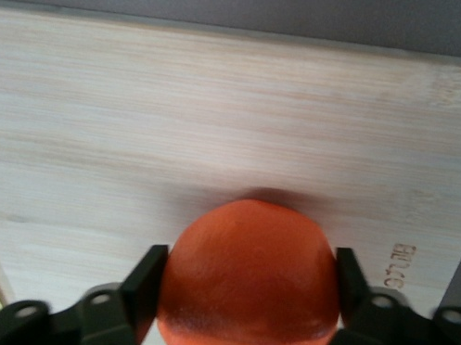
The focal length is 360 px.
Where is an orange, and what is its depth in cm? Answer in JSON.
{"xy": [249, 284], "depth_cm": 12.1}
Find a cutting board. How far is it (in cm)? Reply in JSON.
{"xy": [120, 126], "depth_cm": 15.4}
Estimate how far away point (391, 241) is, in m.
0.167
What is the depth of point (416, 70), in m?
0.130
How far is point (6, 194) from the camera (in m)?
0.179
